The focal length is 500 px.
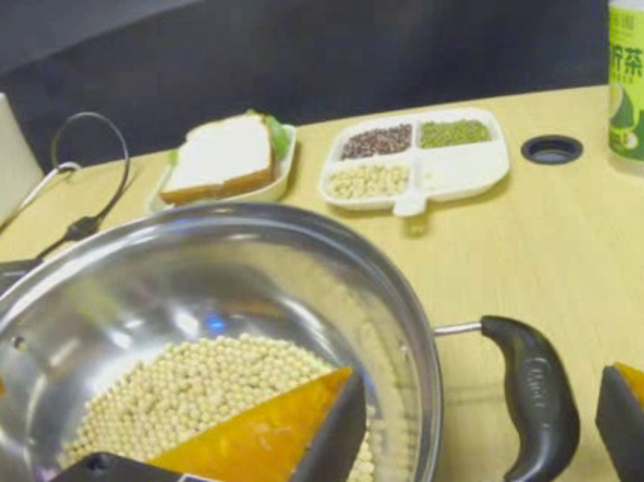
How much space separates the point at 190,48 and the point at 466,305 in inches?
23.27

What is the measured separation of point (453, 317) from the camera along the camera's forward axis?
0.882 ft

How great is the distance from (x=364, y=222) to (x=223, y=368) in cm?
17.3

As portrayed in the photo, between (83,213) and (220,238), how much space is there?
1.129 feet

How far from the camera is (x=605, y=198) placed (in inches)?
12.05

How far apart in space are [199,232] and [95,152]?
591 millimetres

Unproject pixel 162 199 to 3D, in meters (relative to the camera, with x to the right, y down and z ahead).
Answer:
(-0.153, -0.039, 0.441)

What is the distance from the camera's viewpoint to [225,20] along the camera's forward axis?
617 millimetres

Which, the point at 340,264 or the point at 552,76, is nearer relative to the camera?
the point at 340,264

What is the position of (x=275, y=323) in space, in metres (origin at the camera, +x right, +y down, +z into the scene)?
(-0.028, 0.053, 0.274)

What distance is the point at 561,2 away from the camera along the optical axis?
0.514m

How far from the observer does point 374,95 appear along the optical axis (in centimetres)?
66.1

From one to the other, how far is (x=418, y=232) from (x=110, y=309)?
224mm

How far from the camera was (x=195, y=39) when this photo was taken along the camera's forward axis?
640mm

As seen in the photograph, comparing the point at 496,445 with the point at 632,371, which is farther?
the point at 496,445

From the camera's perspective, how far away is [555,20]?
532 millimetres

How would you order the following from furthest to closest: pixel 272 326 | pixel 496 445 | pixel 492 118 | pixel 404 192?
1. pixel 492 118
2. pixel 404 192
3. pixel 272 326
4. pixel 496 445

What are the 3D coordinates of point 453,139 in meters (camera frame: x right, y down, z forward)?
(0.122, -0.109, 0.435)

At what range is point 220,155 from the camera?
0.470m

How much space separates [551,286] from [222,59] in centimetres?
58.7

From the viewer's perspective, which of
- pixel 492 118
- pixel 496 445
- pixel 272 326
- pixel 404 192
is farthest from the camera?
pixel 492 118

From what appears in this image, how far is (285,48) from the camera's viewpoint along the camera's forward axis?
0.634 m

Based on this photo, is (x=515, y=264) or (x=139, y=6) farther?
(x=139, y=6)
